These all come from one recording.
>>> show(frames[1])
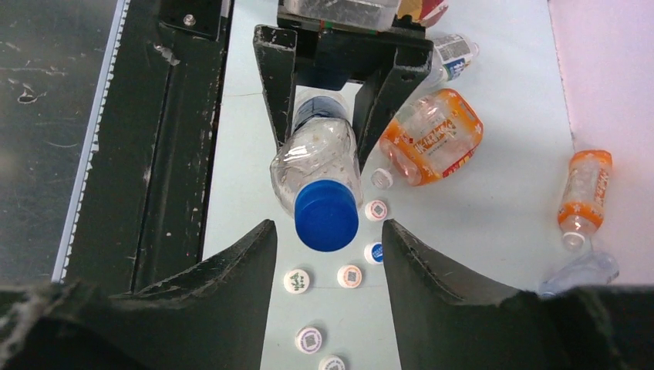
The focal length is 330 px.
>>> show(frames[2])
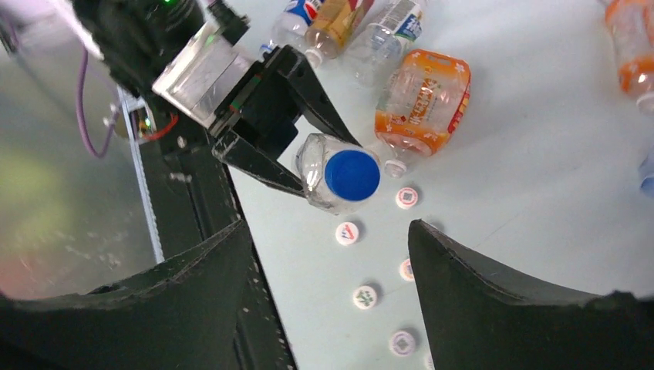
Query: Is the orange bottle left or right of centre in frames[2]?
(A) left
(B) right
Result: (B) right
